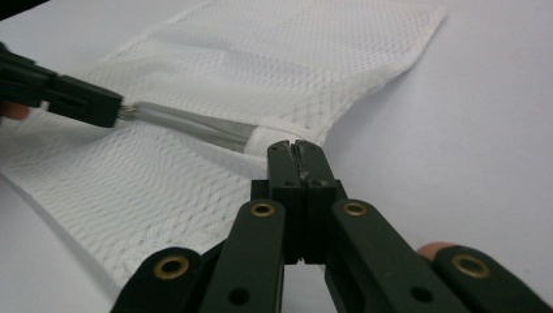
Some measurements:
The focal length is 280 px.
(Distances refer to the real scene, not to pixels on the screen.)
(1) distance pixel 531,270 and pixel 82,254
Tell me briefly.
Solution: That's roughly 23.3 cm.
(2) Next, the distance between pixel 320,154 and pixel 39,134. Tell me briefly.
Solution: My estimate is 25.4 cm.
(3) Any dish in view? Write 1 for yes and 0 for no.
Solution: 0
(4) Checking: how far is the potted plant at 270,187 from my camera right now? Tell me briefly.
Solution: I don't see any potted plant in this image.
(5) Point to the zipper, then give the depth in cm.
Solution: 189,128, 21.4 cm
